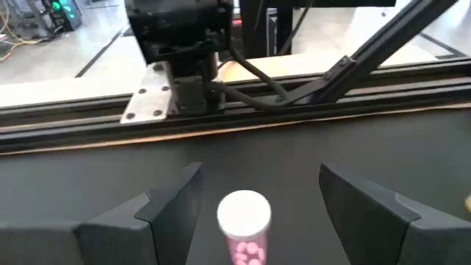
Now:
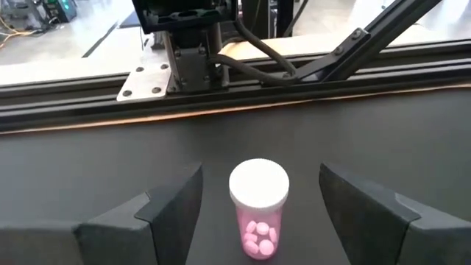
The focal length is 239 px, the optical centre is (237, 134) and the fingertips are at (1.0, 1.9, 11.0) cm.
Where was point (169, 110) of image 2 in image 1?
[170, 131]
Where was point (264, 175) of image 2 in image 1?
[248, 206]
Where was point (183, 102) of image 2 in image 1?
[182, 124]
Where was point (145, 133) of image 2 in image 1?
[147, 153]
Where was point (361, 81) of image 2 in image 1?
[350, 103]
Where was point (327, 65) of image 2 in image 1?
[316, 90]
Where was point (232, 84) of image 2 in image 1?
[228, 106]
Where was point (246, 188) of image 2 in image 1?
[233, 218]
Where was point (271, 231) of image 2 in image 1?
[260, 251]
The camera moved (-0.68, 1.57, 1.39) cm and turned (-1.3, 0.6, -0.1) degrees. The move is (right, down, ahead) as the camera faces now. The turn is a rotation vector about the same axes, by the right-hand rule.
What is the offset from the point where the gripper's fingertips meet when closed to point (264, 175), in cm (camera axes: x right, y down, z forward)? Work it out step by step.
Match in image 1: (248, 206)
Lens distortion: small
With the camera's turn undone = (248, 206) rotated by (1.3, -0.6, 0.1) degrees = (245, 200)
Disparity in y = 200 - 175 = 25 px
Pixels from centre = 200 - 134 = 66 px
Depth = (focal length · move down - pixels from centre · move ahead) / disparity = (239 · 1.57 - 66 · 1.39) / 25 = (375.23 - 91.74) / 25 = 283.49 / 25 = 11.3 cm
Right of the camera = (x - centre x) · depth / focal length = (264 - 237) · 11.3 / 239 = 1.3 cm
Down from the camera = (y - centre y) · depth / focal length = (175 - 134) · 11.3 / 239 = 1.9 cm
Offset = (right, down, depth) - fingertips = (1.3, 1.9, 11.3) - (1.0, 1.9, 11.0) = (0.3, 0.0, 0.3) cm
Between the fingers? yes
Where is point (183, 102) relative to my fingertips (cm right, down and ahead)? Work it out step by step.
Match in image 1: (182, 124)
Lens distortion: small
With the camera's turn undone = (182, 124) rotated by (1.3, -0.6, 0.1) degrees = (179, 118)
Disparity in y = 118 - 102 = 16 px
Pixels from centre = 118 - 134 = -16 px
Depth = (focal length · move down - pixels from centre · move ahead) / disparity = (239 · 1.57 - (-16) · 1.39) / 16 = (375.23 - (-22.24)) / 16 = 397.47 / 16 = 24.8 cm
Right of the camera = (x - centre x) · depth / focal length = (183 - 237) · 24.8 / 239 = -5.6 cm
Down from the camera = (y - centre y) · depth / focal length = (102 - 134) · 24.8 / 239 = -3.3 cm
Offset = (right, down, depth) - fingertips = (-5.6, -3.3, 24.8) - (1.0, 1.9, 11.0) = (-6.6, -5.2, 13.8) cm
Between the fingers? no
